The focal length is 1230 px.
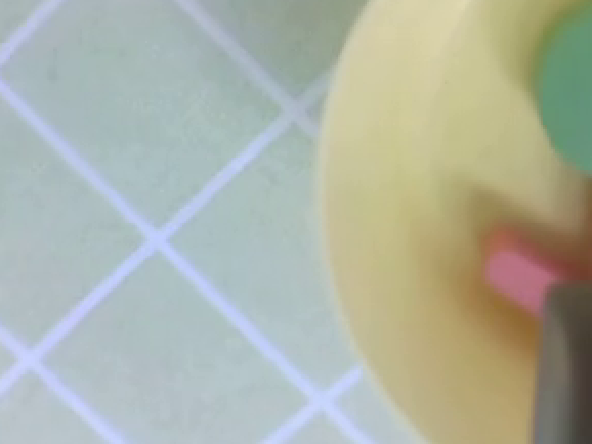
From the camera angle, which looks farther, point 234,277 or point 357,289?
point 234,277

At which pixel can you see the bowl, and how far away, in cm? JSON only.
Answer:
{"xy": [418, 148], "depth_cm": 23.0}

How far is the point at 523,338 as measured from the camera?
23.5cm

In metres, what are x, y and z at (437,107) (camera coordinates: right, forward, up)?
(0.026, 0.229, 0.021)

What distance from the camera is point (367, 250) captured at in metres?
0.214

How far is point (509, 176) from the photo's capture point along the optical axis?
23.4 cm

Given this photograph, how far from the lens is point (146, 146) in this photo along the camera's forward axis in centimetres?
24.6

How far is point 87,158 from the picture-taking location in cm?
24.9

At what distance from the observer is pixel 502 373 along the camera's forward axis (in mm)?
229

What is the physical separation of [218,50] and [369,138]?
4.2cm

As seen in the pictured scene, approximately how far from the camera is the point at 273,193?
0.246m

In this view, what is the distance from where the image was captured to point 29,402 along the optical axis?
0.883 feet

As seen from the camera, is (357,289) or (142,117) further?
(142,117)

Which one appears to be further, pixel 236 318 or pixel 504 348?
pixel 236 318

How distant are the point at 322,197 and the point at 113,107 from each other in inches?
2.49

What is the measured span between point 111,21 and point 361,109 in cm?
6.1

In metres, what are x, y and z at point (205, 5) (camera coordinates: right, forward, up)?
(-0.017, 0.235, 0.042)

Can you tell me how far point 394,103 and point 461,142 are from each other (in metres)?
0.021
